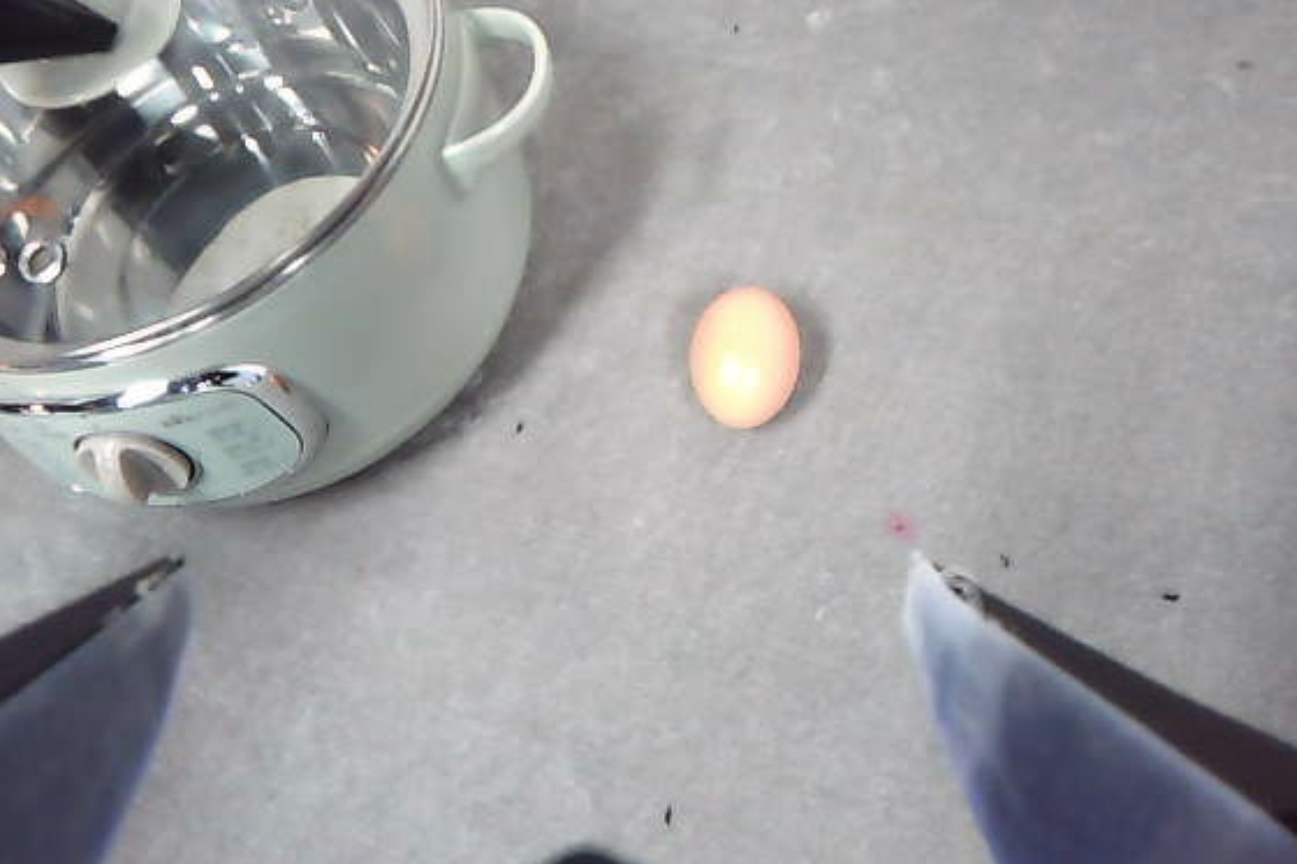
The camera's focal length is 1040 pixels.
The straight-line distance between the egg at 744,355 and the counter at 1112,179 is 178 millimeters.
A grasp on the egg at 744,355 requires a jaw opening of about 43 millimeters.
The camera's distance to the egg at 744,355 comes out to 393 millimeters.
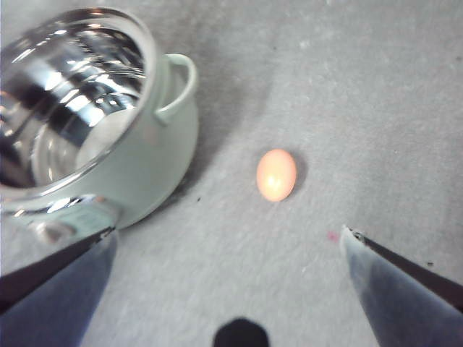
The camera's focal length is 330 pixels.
The camera's distance to the egg at 276,174 comes out to 339 millimeters.
